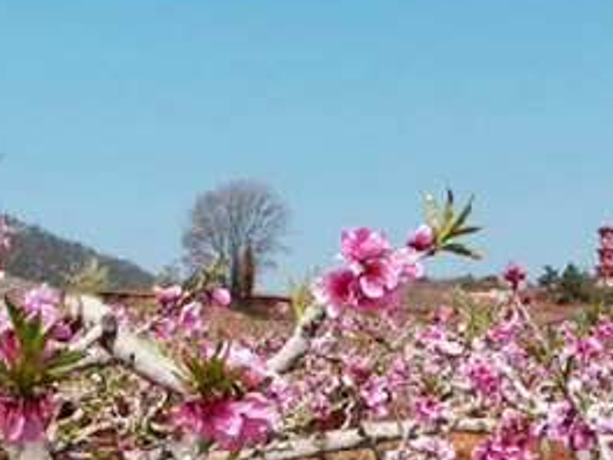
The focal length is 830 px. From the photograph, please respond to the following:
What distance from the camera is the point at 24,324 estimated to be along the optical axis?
1.25 m

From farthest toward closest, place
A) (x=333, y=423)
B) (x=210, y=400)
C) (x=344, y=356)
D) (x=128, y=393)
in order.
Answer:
(x=333, y=423) > (x=128, y=393) > (x=344, y=356) > (x=210, y=400)

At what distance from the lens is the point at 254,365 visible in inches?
54.6

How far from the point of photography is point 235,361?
1380 mm

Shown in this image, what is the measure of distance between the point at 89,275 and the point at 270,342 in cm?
367

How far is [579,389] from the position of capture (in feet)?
11.8

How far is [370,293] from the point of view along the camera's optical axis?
59.7 inches

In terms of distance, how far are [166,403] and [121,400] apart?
2.19 meters

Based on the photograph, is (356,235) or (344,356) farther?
(344,356)

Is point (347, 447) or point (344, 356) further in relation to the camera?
point (344, 356)

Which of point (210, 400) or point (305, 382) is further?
point (305, 382)

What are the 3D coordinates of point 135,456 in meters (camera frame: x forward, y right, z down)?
(3.04, -0.61, 0.82)

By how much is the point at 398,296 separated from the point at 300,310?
452 millimetres

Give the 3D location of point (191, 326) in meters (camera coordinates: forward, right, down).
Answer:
(2.29, -0.30, 0.26)

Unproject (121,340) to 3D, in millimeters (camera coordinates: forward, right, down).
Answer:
(1446, -308, 190)

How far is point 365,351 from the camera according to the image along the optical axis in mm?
4798

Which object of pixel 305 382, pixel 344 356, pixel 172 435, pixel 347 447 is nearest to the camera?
pixel 347 447

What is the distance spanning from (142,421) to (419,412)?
53.1 inches

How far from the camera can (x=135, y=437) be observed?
13.5 ft

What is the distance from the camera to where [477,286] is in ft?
103

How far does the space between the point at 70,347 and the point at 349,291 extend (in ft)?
1.60

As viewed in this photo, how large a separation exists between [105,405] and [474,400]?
8.06 feet

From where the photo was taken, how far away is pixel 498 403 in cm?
382
